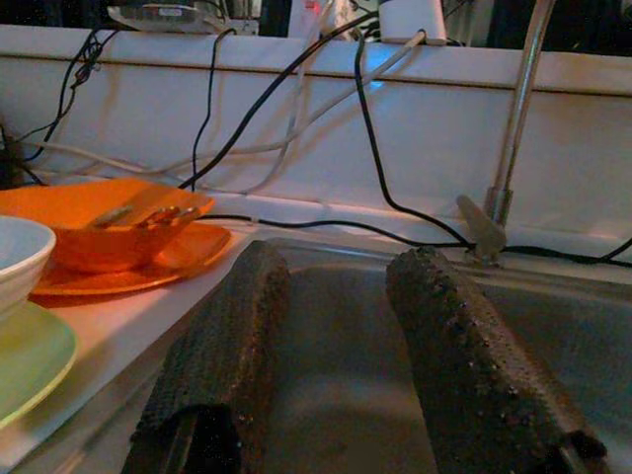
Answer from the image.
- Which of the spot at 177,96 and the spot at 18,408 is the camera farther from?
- The spot at 177,96
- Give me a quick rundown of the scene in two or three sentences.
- The gripper's two dark, textured fingers reach out over a metal sink. To the left, dishes sit on a white surface, including orange ones, a pale bowl and a green plate. Behind the sink, several black and white cables run along a white wall and up to a ledge with some devices on it.
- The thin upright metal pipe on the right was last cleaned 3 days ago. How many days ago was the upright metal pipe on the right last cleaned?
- It was last cleaned 3 days ago.
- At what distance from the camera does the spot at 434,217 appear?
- 19.3 inches
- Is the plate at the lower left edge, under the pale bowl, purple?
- No, it's light green.
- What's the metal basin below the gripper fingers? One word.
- Sink
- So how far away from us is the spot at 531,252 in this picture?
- 19.1 inches
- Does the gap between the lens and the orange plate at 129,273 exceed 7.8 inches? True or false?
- True
